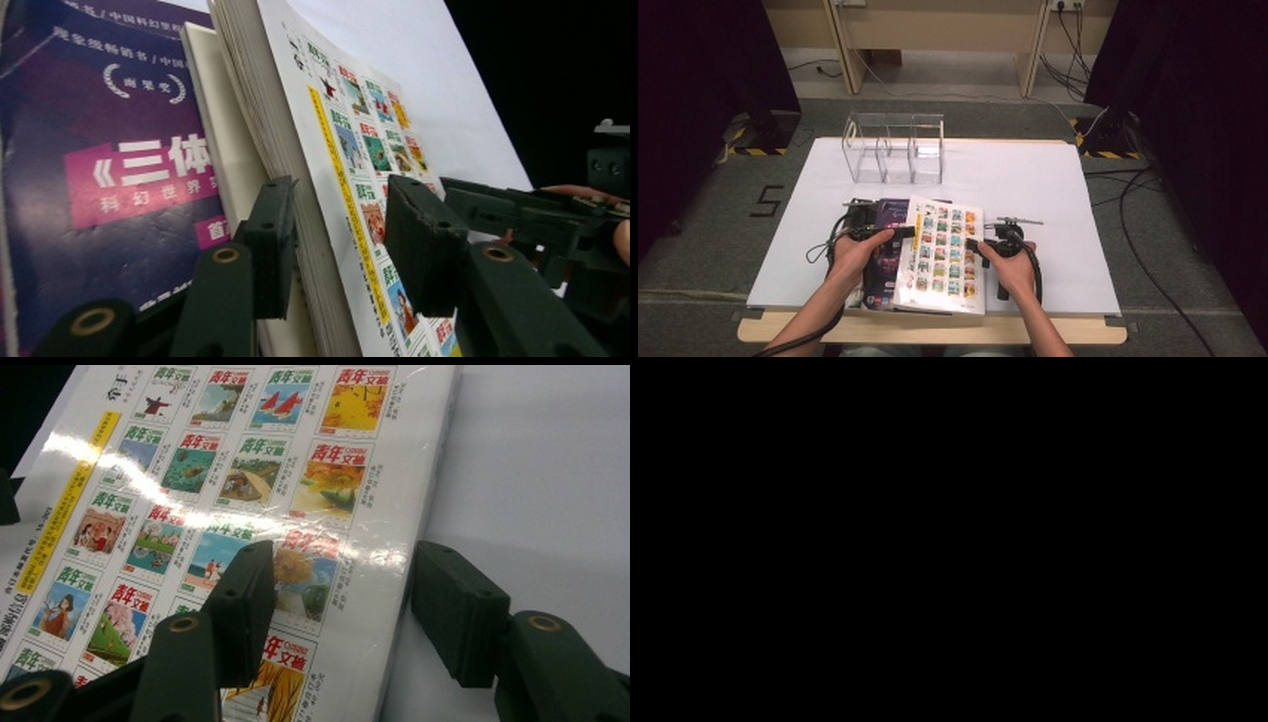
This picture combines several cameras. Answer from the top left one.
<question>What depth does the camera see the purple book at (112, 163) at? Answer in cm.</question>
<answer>10.7 centimetres or so.</answer>
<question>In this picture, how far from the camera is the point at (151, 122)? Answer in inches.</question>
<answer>The point at (151, 122) sits about 4.8 inches away.</answer>
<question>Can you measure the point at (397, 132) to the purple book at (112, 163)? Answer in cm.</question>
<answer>I get 17.2 centimetres.</answer>
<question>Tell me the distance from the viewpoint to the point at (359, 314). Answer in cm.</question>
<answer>It's 9.8 centimetres away.</answer>
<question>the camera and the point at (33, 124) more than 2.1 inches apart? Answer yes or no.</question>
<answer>Yes.</answer>
